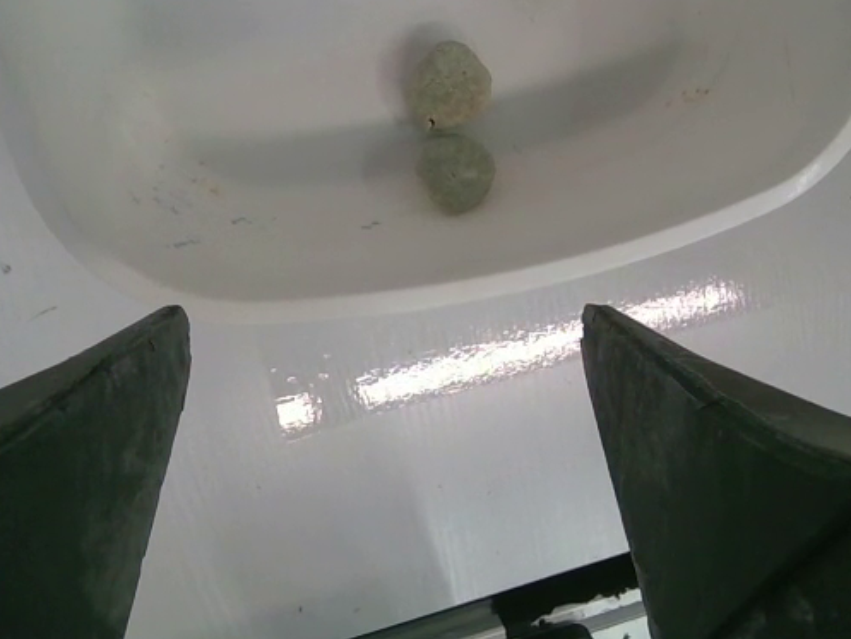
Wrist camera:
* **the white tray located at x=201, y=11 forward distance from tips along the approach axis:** 0.144 meters
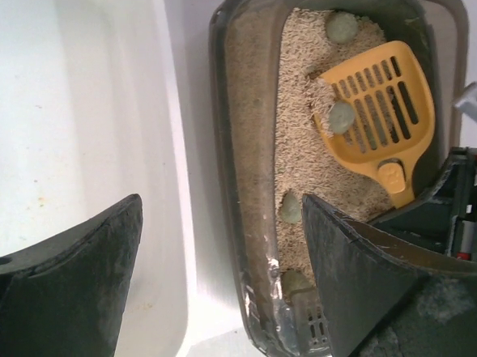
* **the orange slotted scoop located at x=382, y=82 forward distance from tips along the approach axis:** 0.174 meters
